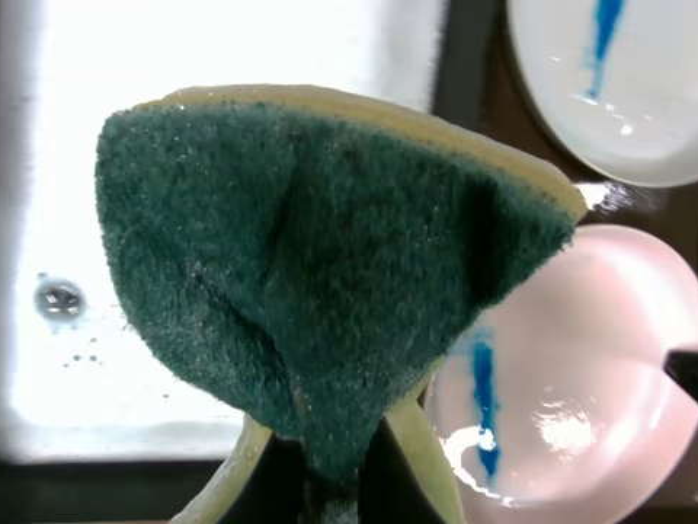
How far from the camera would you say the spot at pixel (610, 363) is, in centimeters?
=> 27.9
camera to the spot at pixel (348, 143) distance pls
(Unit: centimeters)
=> 6.5
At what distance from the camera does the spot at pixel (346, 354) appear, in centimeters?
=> 7.1
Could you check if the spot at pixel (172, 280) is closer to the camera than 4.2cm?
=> no
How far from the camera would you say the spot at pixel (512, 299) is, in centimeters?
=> 25.1
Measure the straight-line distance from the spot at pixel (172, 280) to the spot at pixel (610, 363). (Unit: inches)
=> 11.0
